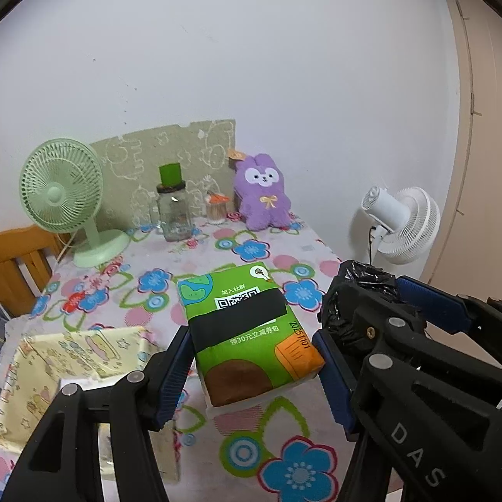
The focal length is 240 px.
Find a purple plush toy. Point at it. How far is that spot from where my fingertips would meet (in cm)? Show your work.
Where the fingertips would meet: at (251, 331), depth ≈ 13.1 cm
Purple plush toy: at (263, 192), depth ≈ 58.1 cm
Ahead = object depth - fingertip depth = 58.1 - 13.1 = 45.0 cm
Right of the fingertips ≈ 2.9 cm
Down from the fingertips ≈ -23.1 cm
Total distance = √(ahead² + right² + down²) = √(45.0² + 2.9² + (-23.1)²) = 50.7 cm
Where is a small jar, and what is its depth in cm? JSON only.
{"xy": [217, 208], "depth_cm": 61.7}
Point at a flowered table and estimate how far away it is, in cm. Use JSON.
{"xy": [157, 278], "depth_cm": 45.4}
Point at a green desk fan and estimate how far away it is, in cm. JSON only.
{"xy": [64, 192], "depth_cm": 34.5}
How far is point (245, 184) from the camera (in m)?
0.590
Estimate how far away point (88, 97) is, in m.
0.397
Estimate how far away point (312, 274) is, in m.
0.454
